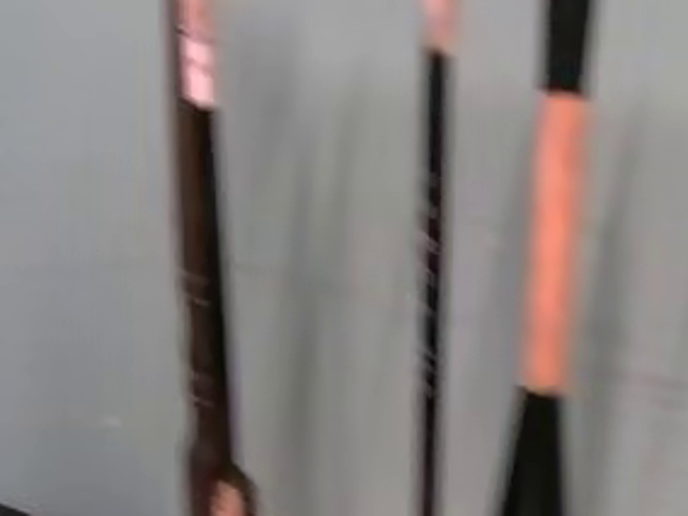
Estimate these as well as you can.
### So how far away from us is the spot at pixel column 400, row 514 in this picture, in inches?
19.0 inches

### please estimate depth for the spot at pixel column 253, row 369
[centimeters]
52.5 centimeters

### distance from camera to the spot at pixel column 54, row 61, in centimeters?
56.6 centimeters

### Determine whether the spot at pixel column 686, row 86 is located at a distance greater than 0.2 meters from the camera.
yes

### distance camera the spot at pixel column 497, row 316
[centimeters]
43.1 centimeters

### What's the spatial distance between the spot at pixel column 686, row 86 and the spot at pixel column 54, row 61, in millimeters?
355 millimeters

